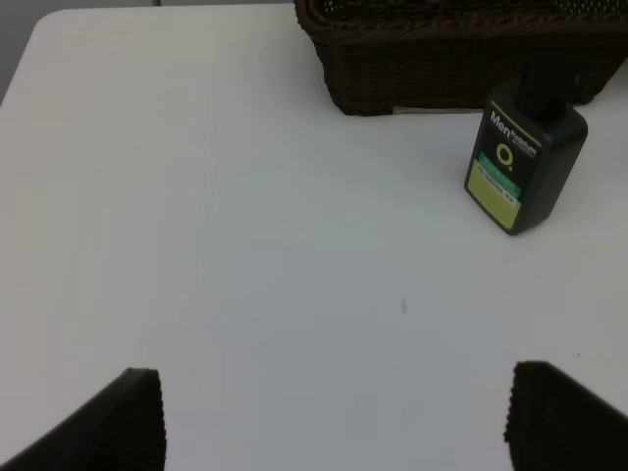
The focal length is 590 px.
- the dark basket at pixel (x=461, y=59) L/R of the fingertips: right
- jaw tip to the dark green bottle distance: 11.7 inches
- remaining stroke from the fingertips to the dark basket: 15.0 inches
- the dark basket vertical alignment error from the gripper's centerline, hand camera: up: 0.9 inches
